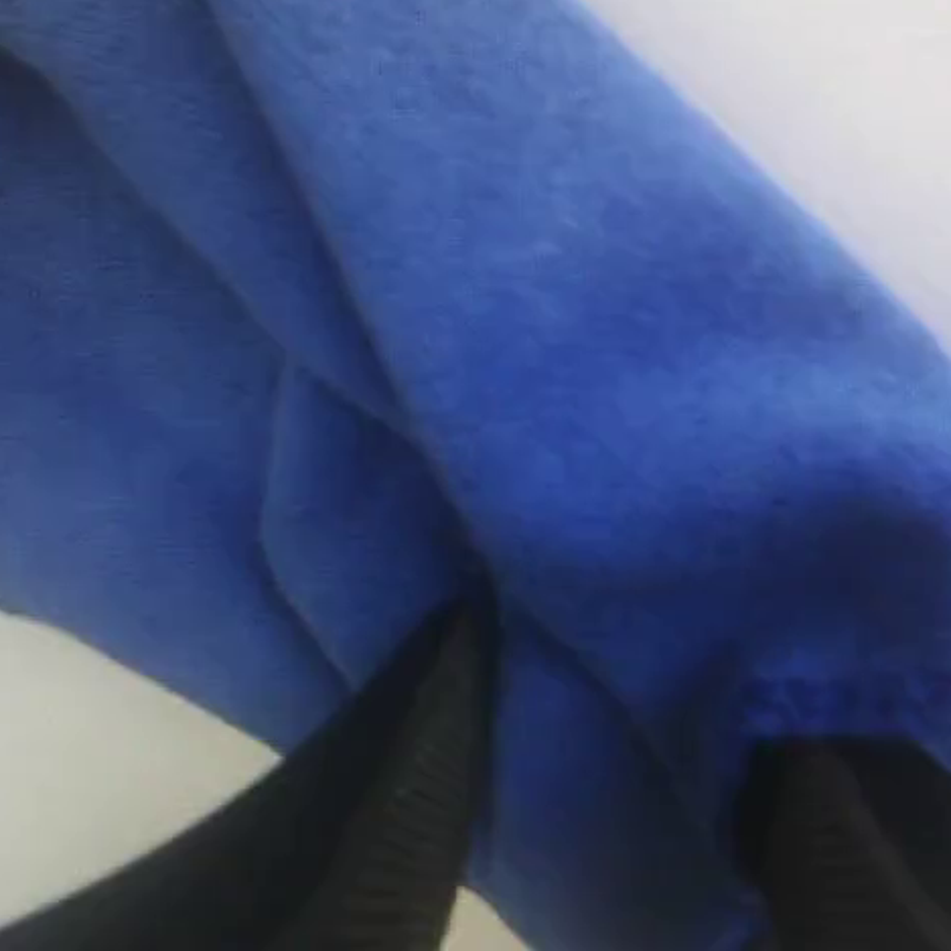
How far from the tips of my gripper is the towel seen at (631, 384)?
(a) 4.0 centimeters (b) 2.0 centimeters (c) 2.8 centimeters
a
